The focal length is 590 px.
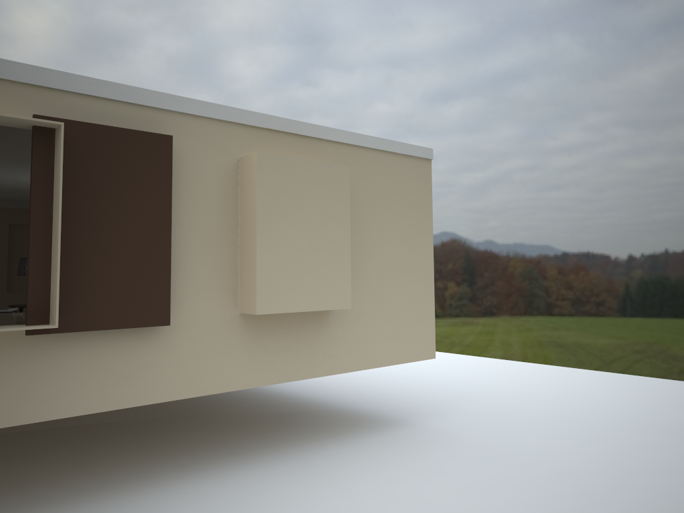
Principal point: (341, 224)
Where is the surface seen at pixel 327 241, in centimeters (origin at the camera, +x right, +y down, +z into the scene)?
(-13, 15, 541)

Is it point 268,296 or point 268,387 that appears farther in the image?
point 268,387

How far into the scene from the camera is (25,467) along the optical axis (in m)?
5.25

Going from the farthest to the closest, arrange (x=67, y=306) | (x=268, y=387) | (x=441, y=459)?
1. (x=268, y=387)
2. (x=441, y=459)
3. (x=67, y=306)

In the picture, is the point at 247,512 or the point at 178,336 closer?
the point at 247,512

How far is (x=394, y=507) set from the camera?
14.1ft

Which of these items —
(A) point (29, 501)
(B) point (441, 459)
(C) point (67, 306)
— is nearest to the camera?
(C) point (67, 306)

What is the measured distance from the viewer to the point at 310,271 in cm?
525

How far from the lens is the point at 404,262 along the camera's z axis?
6.49 m

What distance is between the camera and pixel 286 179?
16.9 ft

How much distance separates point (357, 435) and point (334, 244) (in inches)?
85.0

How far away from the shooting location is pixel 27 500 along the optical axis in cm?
449

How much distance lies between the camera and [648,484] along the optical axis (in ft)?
15.4

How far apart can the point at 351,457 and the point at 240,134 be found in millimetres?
3114

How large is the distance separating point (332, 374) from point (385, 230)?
161cm

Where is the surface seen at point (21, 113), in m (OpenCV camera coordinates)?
(-2.19, -0.76, 4.04)

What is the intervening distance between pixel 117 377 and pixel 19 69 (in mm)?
2278

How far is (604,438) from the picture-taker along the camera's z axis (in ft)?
19.7

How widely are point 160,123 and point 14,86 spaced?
1049mm

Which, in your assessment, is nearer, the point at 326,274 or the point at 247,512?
the point at 247,512

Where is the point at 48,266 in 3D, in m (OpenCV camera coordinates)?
(-1.97, 0.28, 3.97)

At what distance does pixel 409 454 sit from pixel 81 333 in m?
3.13

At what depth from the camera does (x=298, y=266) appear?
17.0 feet
